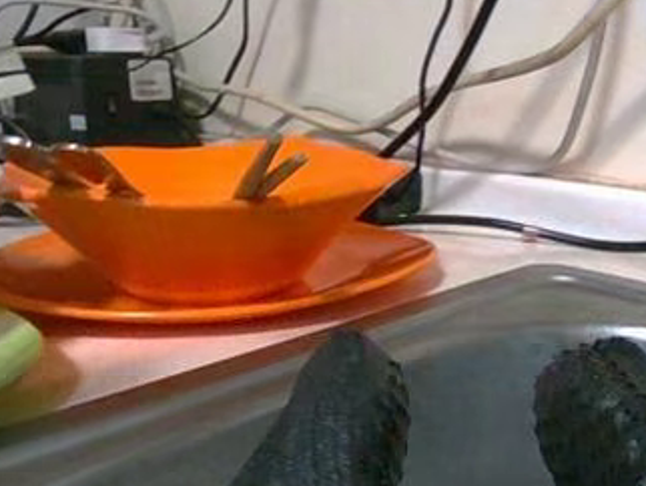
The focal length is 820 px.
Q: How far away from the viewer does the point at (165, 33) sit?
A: 0.828 metres.
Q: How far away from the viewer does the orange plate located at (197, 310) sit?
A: 0.340 metres.
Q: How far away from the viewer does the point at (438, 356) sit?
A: 0.336 metres.
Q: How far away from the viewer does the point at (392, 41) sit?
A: 0.598 metres.
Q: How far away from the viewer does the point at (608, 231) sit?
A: 0.465 metres.
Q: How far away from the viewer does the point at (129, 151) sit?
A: 0.466 metres.
